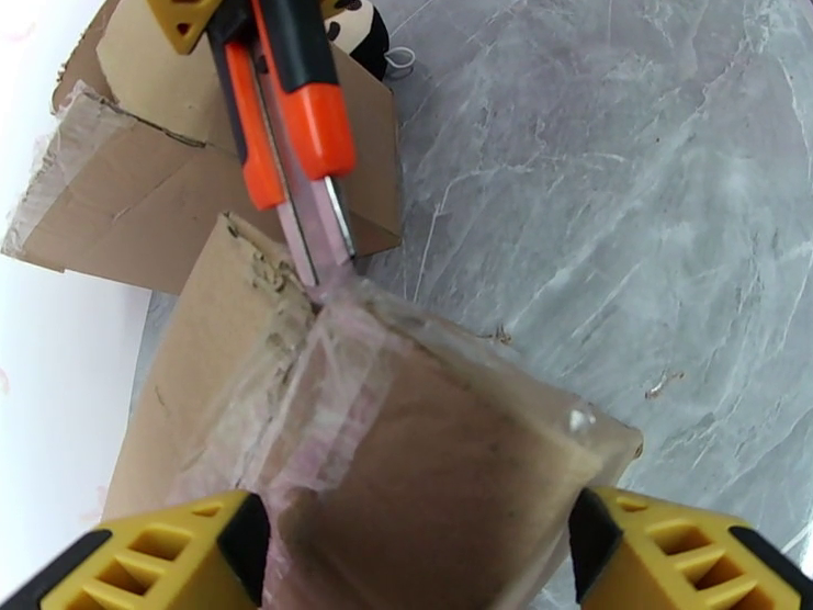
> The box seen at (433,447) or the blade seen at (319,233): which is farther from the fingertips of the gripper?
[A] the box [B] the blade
B
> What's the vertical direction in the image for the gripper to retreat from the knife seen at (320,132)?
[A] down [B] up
A
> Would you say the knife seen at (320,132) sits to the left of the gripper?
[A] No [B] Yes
B
